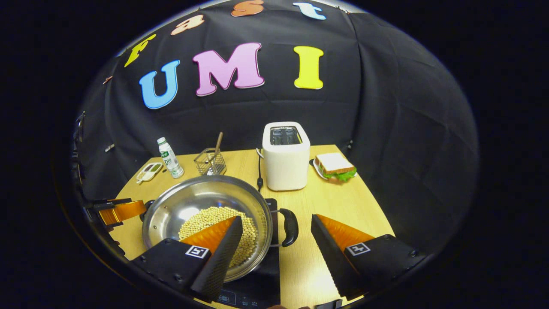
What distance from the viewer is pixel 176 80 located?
0.471 metres

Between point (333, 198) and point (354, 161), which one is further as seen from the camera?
point (354, 161)

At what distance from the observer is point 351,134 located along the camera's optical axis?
0.820 m

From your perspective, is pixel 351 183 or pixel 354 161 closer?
pixel 351 183

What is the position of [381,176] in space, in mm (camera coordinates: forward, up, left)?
(646, -125, -644)

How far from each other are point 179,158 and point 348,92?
1.069 meters

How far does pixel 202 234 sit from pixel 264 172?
0.405 meters

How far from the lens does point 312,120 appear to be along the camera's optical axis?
738 mm

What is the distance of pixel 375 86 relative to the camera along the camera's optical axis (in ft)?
1.733

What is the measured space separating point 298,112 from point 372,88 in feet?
1.649

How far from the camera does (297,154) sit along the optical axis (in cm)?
31.9

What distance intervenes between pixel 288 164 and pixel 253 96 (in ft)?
1.607

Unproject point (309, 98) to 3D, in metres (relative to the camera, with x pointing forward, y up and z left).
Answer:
(0.661, 0.363, -0.186)

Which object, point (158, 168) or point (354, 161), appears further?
point (354, 161)

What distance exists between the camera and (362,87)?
0.618 meters

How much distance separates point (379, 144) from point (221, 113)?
0.903m

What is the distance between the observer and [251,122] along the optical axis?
707mm

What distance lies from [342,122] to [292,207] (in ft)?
2.272

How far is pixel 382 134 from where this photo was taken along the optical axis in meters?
0.591

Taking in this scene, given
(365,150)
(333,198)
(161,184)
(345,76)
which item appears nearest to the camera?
(333,198)

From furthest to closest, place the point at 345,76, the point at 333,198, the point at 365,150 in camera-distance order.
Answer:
the point at 365,150 → the point at 345,76 → the point at 333,198

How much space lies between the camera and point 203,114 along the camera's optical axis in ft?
2.091

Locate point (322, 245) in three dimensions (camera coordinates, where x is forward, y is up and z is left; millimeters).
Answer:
(93, -87, -42)
